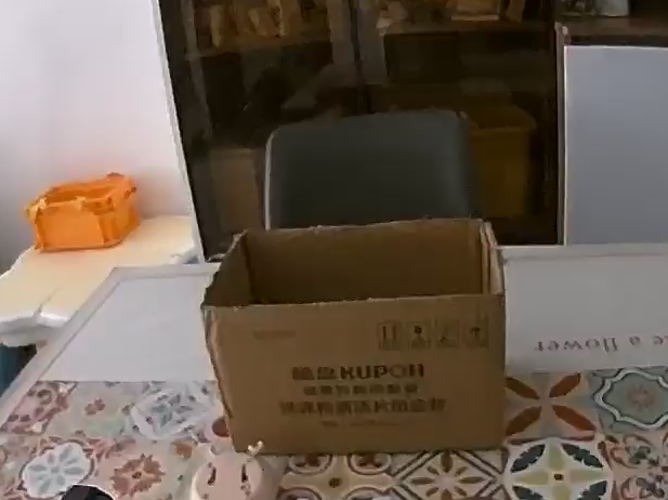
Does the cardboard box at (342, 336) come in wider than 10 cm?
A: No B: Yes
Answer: B
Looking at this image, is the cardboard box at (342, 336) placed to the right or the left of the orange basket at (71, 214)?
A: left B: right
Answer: B
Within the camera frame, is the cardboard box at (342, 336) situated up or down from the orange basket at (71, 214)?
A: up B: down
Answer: B
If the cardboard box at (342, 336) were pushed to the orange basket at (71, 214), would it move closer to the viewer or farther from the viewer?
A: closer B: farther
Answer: B
